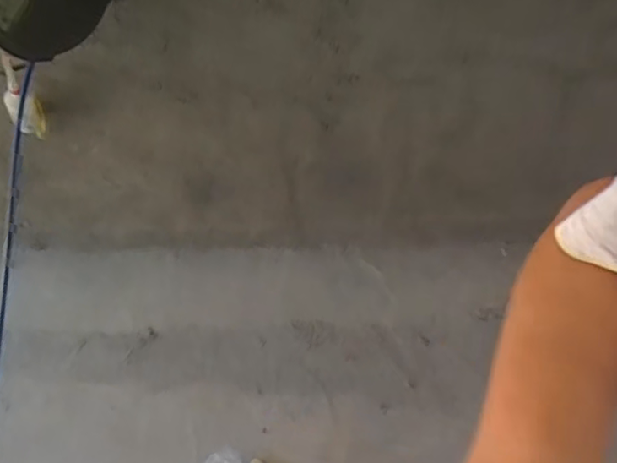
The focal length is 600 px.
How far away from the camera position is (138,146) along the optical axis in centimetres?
161.3

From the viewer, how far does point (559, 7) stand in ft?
4.586

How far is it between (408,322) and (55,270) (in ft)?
3.315

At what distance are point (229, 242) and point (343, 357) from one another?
50.4cm

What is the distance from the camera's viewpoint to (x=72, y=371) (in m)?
1.575

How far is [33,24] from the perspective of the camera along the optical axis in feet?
3.383

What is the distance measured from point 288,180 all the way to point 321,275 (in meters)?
0.332

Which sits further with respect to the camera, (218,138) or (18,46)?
(218,138)

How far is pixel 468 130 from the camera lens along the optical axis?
5.351 feet

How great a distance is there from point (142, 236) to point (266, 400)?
0.632 meters

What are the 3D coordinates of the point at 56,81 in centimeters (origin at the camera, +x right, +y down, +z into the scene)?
(-62.7, -37.1, 140.4)

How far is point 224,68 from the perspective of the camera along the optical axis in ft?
4.736

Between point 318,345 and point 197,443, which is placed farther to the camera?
point 318,345

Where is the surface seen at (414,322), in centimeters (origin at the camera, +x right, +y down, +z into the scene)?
(28.2, 24.3, 171.1)

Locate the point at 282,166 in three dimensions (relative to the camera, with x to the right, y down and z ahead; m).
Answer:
(-0.076, -0.185, 1.702)

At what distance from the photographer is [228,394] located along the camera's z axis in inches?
59.59

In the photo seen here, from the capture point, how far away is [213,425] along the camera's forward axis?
1.460 m

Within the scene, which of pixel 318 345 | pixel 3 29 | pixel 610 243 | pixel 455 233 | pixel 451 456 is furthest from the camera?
pixel 455 233

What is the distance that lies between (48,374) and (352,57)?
1.135 m

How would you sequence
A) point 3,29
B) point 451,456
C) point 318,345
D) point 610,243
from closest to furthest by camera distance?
point 610,243 < point 3,29 < point 451,456 < point 318,345

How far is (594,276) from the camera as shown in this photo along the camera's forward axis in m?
0.375

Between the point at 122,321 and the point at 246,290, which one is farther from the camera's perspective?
the point at 246,290

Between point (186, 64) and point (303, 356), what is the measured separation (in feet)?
2.681
